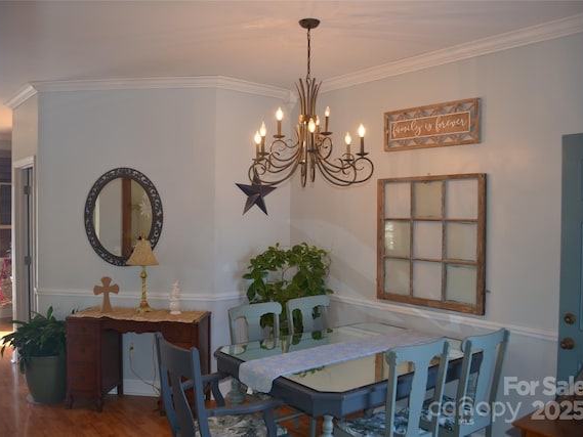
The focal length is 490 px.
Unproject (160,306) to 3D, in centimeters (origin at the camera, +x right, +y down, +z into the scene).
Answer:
(-108, 73, 404)

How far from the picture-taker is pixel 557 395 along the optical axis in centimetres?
275

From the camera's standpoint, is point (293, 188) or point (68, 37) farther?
point (293, 188)

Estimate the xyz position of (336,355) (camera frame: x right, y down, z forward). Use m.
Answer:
(0.25, 0.75, 2.69)

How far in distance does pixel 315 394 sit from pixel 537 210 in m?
1.72

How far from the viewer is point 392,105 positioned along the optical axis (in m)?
3.63

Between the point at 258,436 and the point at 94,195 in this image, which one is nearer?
the point at 258,436

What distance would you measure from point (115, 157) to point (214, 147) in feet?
2.76

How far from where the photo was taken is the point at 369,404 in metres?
2.24

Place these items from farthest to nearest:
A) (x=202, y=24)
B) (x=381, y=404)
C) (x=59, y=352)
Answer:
1. (x=59, y=352)
2. (x=202, y=24)
3. (x=381, y=404)

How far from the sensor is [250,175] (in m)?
4.23

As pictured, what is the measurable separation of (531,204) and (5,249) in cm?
273

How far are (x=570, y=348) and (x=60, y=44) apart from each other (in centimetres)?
350

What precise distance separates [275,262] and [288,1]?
6.76ft

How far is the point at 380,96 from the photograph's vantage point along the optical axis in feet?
12.2

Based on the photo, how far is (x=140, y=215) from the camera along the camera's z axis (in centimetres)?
407

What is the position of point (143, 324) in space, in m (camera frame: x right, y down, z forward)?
(-1.11, 0.80, 3.66)

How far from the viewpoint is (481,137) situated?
315 cm

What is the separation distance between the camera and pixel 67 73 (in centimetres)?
375

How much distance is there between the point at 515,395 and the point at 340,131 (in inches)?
89.7

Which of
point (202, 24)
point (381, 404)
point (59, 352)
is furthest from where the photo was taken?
point (59, 352)

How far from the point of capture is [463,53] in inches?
126

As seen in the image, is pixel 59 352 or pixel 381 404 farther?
pixel 59 352
